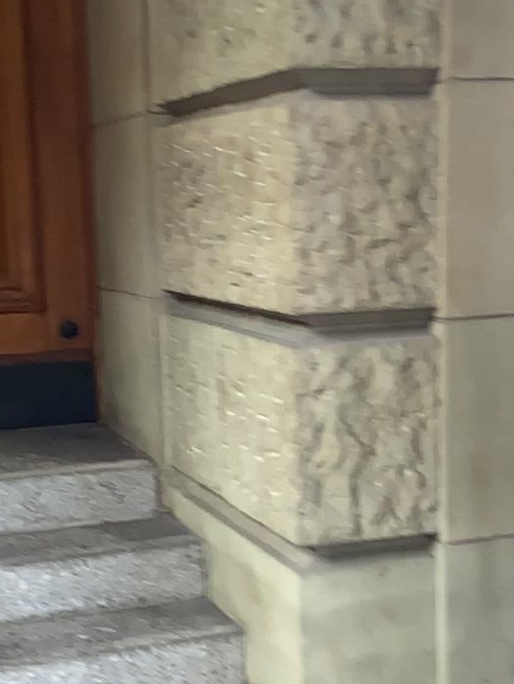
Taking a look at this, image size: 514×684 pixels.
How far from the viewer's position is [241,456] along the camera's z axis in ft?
10.4

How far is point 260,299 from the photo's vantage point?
300cm

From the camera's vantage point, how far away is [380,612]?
298 cm

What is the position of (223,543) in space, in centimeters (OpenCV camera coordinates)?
(-9, 51, 337)

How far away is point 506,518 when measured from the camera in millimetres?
3012

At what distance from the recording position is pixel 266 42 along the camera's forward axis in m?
2.92

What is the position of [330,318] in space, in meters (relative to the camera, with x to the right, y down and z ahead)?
(0.16, -0.05, 2.86)

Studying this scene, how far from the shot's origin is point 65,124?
14.1 ft

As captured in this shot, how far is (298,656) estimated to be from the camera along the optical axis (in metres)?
2.93

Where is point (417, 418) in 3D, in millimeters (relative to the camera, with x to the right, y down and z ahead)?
(357, 171, 2957)

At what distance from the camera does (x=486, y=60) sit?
2900 millimetres

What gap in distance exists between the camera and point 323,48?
9.15ft
